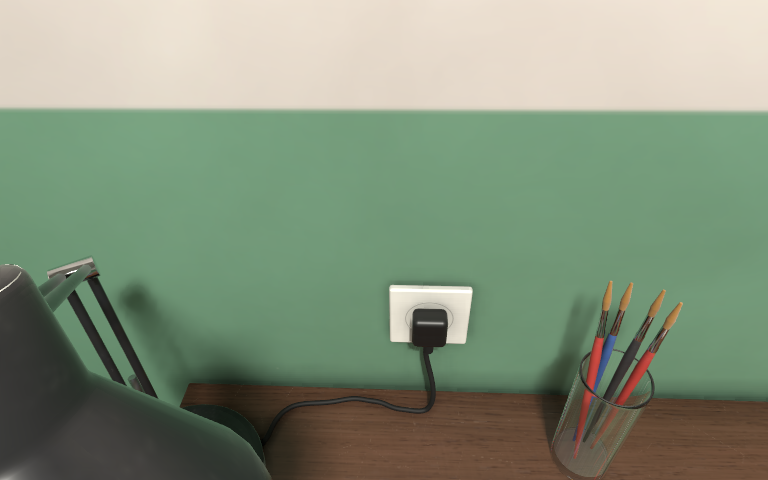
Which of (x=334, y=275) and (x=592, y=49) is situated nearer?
(x=592, y=49)

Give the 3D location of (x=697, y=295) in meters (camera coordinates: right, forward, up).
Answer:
(0.313, 0.495, -0.055)

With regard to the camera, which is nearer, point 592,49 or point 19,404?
point 19,404

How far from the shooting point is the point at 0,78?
384 millimetres

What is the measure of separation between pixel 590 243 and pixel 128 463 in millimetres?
416

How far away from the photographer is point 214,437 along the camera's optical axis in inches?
7.24

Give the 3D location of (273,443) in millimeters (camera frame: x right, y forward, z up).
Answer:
(-126, 566, -232)

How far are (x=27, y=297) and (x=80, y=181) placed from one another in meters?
0.36

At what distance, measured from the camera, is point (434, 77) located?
1.201 ft

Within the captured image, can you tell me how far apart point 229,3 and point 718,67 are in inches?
13.60

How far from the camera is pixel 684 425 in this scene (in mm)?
574

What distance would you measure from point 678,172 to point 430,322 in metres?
0.25

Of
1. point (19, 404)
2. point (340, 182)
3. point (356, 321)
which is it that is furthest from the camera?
point (356, 321)

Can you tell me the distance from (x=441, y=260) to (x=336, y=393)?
245mm

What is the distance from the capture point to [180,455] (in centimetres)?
16.1

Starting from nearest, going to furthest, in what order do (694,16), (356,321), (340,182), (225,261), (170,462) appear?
(170,462) → (694,16) → (340,182) → (225,261) → (356,321)

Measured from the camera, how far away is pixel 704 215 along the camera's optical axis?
433 mm

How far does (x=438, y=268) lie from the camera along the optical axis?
1.603 ft

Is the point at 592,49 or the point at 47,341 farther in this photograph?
the point at 592,49

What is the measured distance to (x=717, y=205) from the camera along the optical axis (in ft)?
1.40

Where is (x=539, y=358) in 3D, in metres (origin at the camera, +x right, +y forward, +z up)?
(0.179, 0.571, -0.136)

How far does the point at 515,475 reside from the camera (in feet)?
1.75

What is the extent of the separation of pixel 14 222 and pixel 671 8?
58.2cm
